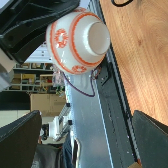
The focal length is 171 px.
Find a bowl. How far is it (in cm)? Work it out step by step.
Position in the image: (77, 39)
Edge pixels: (52, 58), (106, 26)
Apparent span = √((106 − 52)² + (58 − 26)²) = 63 px
Real span ≈ 9.5 cm
Depth = focal length × real span ÷ apparent span = 171 × 9.5 ÷ 63 = 25.8 cm
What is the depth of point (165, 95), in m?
0.358
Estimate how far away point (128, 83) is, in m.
0.487
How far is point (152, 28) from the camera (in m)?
0.397
